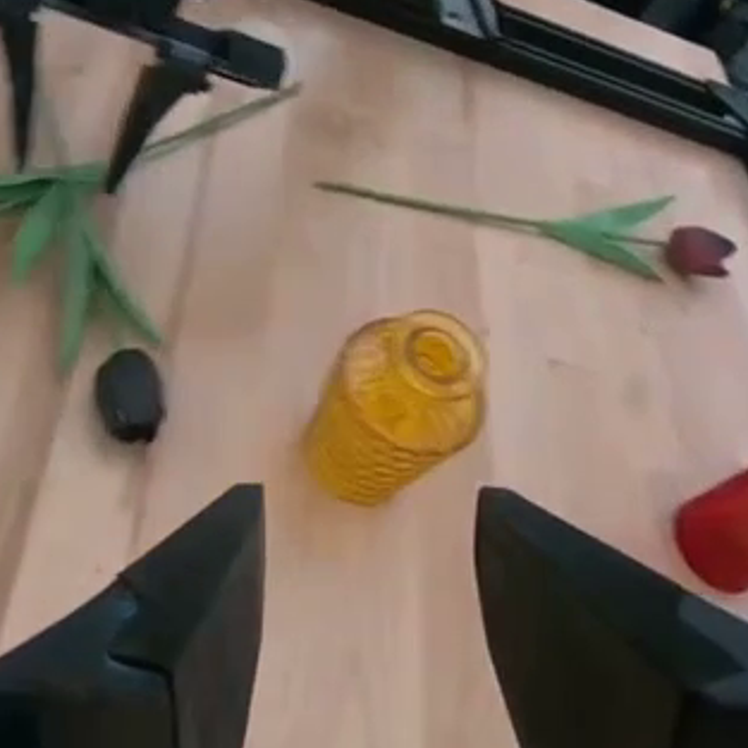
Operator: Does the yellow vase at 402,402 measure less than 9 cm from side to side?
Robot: yes
